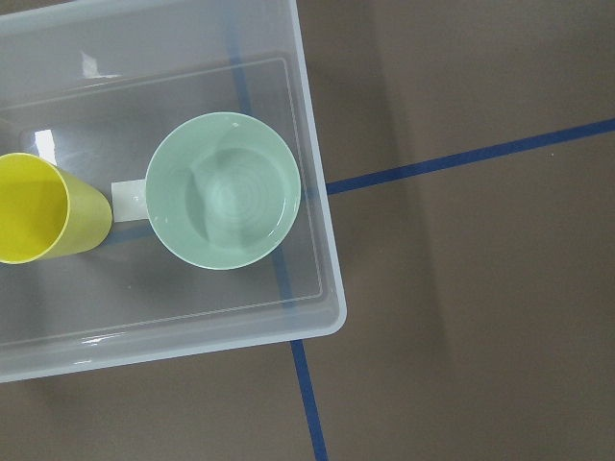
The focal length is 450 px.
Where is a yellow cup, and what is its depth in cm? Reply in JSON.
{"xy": [38, 210], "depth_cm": 37.1}
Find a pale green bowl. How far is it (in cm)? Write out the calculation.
Location: (223, 202)
Endpoints: (222, 112), (222, 269)
Size in pixels = 269 - 112 = 157 px
True size ~ 12.0 cm
Distance from the camera = focal length * true size / size in pixels = 450 * 12.0 / 157 = 34.4 cm
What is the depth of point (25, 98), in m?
0.397
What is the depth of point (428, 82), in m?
0.380
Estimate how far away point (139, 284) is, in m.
0.382
